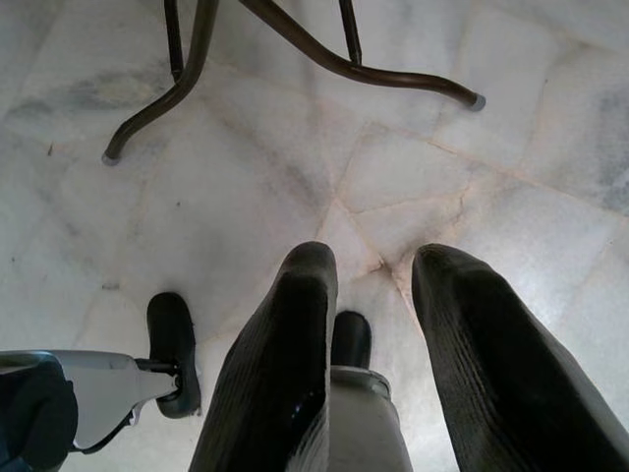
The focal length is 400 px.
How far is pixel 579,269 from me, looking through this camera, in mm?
It's about 607 mm away.
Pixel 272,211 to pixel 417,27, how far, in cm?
It comes to 40.5 cm.
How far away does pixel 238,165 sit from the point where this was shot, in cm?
It's about 67.5 cm away.
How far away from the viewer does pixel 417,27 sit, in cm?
67.2 cm from the camera.
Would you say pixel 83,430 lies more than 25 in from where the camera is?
no
